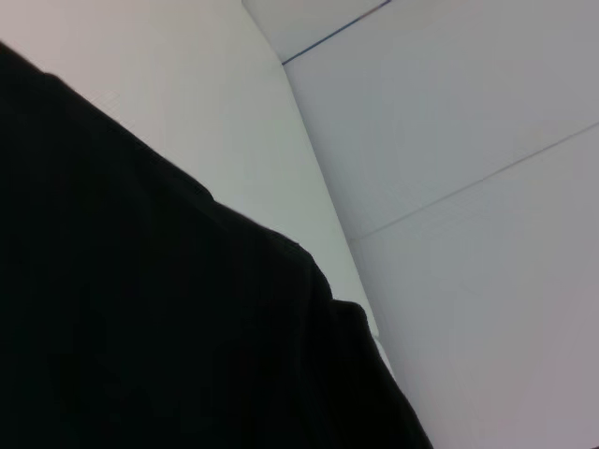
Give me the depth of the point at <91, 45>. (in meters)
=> 0.348 m
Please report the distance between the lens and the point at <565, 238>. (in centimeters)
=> 71.5 cm
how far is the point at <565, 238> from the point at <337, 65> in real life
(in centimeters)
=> 44.1 cm
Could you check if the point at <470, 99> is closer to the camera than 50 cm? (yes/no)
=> no
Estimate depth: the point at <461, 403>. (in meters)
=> 0.701 m
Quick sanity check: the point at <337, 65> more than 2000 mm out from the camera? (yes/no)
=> no
